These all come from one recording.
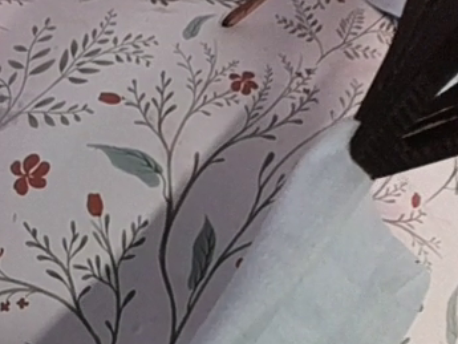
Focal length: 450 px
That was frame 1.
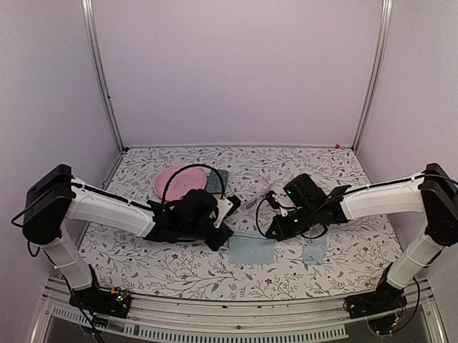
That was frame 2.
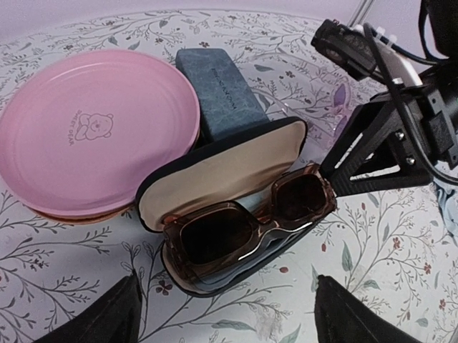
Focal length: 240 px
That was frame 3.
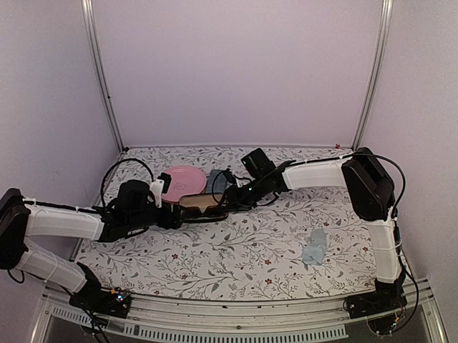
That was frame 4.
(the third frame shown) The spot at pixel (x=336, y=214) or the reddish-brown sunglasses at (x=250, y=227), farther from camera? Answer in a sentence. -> From the camera's viewpoint, the farther of the spot at pixel (x=336, y=214) and the reddish-brown sunglasses at (x=250, y=227) is the spot at pixel (x=336, y=214).
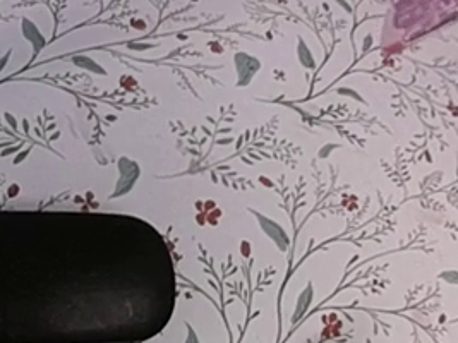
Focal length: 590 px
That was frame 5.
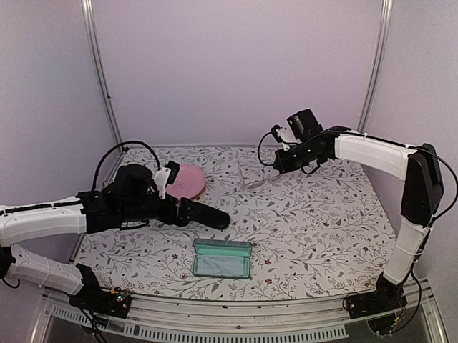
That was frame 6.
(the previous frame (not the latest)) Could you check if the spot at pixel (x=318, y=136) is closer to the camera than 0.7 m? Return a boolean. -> True
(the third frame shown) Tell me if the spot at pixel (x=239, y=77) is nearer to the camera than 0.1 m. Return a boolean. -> False
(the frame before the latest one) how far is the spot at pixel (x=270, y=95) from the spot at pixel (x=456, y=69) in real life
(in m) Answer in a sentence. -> The spot at pixel (x=456, y=69) and the spot at pixel (x=270, y=95) sit about 0.24 m from each other.
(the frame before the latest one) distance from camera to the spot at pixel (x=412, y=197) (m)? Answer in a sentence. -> The distance from the camera to the spot at pixel (x=412, y=197) is 0.41 m.
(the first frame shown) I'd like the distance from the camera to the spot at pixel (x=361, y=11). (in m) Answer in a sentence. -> The estimated depth of the spot at pixel (x=361, y=11) from the camera is 0.26 m.
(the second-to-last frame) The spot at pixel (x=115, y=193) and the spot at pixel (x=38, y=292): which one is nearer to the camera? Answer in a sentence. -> When the spot at pixel (x=115, y=193) and the spot at pixel (x=38, y=292) are compared by distance to the camera, the closer is the spot at pixel (x=38, y=292).
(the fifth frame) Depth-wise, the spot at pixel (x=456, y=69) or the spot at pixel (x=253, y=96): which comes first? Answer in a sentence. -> Looking at the spot at pixel (x=456, y=69) and the spot at pixel (x=253, y=96), what sits nearer the lens is the spot at pixel (x=253, y=96).
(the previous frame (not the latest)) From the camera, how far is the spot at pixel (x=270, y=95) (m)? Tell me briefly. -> The depth of the spot at pixel (x=270, y=95) is 0.39 m.
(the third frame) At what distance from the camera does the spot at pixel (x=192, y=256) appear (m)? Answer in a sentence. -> Along the camera's viewing axis, the spot at pixel (x=192, y=256) is 0.16 m out.
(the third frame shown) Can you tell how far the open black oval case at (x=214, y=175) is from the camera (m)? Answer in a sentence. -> The distance between the lens and the open black oval case at (x=214, y=175) is 0.18 m.
